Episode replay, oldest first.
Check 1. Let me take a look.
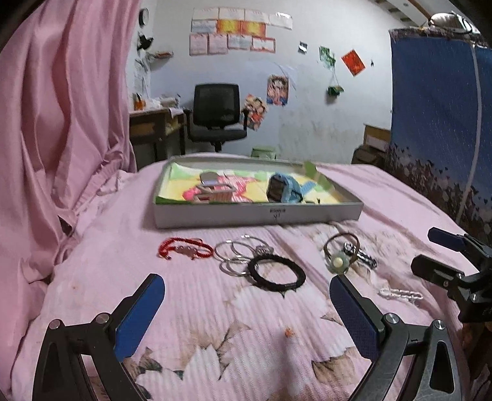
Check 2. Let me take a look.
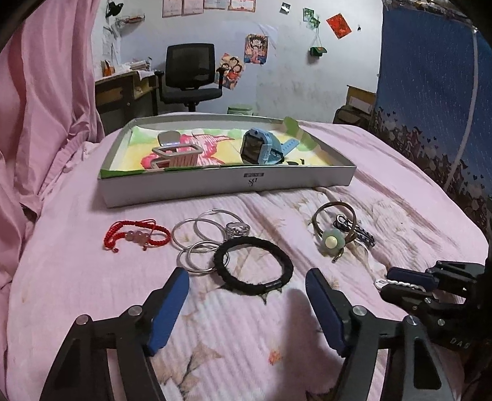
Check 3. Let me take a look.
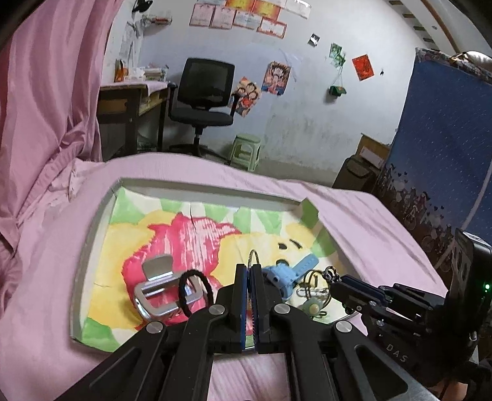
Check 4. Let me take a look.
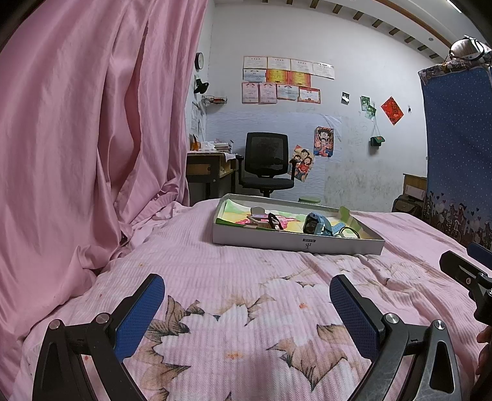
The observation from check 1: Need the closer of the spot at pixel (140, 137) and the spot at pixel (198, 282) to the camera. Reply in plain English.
When the spot at pixel (140, 137) and the spot at pixel (198, 282) are compared by distance to the camera, the closer is the spot at pixel (198, 282).

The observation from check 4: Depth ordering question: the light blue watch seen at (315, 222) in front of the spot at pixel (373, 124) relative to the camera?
Yes

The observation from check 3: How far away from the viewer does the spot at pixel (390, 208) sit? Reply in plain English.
From where the picture was taken, the spot at pixel (390, 208) is about 1089 millimeters away.

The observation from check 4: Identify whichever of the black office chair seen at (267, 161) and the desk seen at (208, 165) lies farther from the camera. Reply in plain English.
Of the two, the black office chair seen at (267, 161) and the desk seen at (208, 165), the farther is the black office chair.

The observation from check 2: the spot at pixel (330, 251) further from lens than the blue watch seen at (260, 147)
No

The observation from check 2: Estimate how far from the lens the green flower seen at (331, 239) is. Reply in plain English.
Looking through the camera, the green flower seen at (331, 239) is about 172 millimeters away.

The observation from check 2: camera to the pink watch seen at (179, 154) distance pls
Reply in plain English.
From the lens, the pink watch seen at (179, 154) is about 209 millimeters away.

